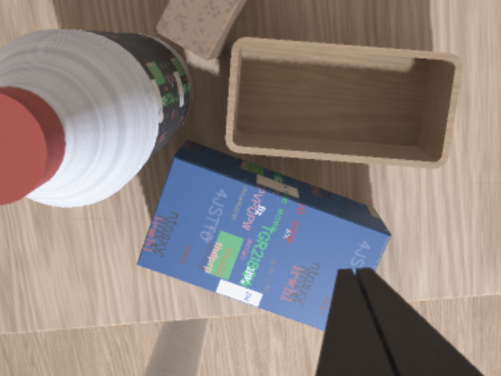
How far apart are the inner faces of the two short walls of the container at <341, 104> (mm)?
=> 100
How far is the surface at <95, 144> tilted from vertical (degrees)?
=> 30
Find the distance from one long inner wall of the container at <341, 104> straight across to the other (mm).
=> 48
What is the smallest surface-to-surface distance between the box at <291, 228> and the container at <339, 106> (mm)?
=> 11
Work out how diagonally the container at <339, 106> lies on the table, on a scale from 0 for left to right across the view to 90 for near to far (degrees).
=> 4
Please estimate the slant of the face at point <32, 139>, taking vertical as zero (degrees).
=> 90
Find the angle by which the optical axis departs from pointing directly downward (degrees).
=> 16
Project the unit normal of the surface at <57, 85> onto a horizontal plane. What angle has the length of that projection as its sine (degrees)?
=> 60
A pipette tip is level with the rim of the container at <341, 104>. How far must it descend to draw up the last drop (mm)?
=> 39
